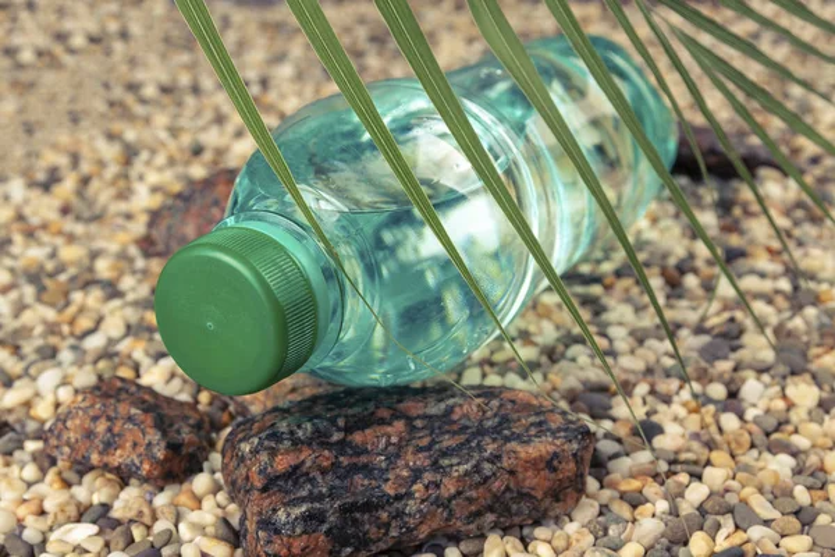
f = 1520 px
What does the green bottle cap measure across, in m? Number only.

0.030

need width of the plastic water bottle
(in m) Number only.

0.061

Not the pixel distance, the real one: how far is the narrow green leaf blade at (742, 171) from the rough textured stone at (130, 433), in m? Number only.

0.149

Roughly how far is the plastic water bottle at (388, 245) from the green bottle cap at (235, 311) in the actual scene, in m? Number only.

0.042

